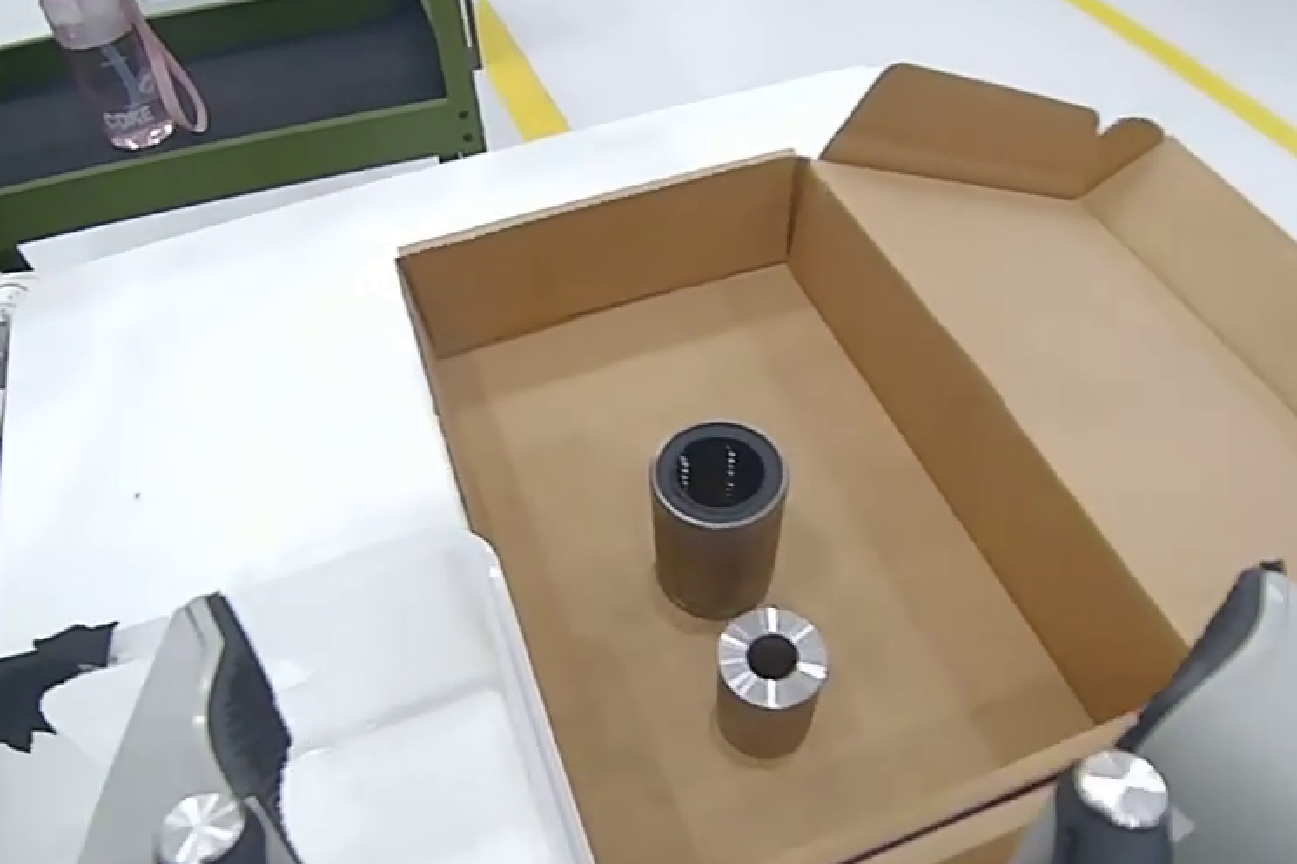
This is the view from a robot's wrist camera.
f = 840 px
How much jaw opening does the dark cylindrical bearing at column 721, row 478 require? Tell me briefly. 0.046 metres
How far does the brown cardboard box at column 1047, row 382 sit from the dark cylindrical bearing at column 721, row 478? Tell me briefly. About 0.144 metres apart.
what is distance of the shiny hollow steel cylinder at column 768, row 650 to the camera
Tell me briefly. Maybe 0.295 metres.
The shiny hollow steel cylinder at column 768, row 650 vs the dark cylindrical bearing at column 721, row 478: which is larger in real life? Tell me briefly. Looks like the dark cylindrical bearing.
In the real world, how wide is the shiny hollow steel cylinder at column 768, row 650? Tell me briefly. 0.036 metres, roughly.
